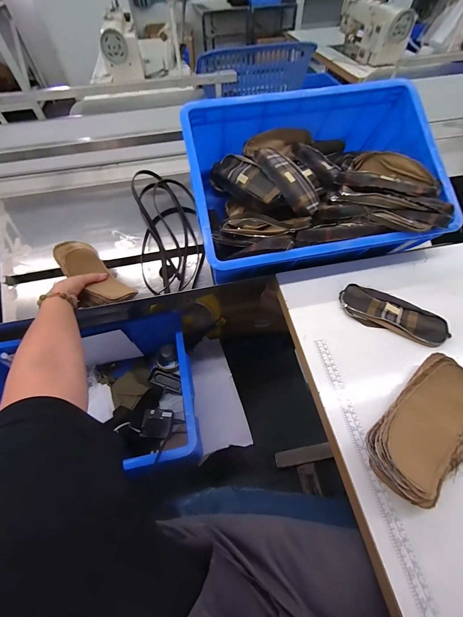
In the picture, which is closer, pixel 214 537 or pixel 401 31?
pixel 214 537

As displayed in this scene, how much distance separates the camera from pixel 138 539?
319 mm

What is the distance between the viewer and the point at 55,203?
65.9 cm

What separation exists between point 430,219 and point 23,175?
96.0 cm

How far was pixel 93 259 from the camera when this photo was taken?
0.602 metres

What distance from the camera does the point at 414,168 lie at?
0.522m

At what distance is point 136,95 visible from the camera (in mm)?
1047

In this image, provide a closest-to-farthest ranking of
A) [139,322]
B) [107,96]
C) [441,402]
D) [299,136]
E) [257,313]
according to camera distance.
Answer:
[441,402] < [299,136] < [139,322] < [257,313] < [107,96]

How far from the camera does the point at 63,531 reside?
0.285m

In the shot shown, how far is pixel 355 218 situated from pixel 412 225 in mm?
103

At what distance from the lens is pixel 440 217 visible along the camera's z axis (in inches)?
18.80

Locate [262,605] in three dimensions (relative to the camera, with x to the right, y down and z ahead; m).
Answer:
(0.040, 0.381, 0.330)

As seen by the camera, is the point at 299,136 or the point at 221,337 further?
the point at 221,337

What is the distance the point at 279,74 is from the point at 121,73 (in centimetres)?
72.5

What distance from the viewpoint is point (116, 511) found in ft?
1.056

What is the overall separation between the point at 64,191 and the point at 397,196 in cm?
78.4

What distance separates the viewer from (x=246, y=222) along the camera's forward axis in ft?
1.727

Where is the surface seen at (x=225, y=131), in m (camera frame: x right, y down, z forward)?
(-0.015, -0.409, 0.595)

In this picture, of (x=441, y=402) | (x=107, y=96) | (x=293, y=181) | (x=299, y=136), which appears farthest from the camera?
(x=107, y=96)

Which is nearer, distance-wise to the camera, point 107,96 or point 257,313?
point 257,313

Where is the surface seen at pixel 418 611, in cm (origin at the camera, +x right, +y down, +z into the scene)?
(20.4, 33.1, 28.0)

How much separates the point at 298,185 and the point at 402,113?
1.030ft

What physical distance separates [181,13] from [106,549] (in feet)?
5.932
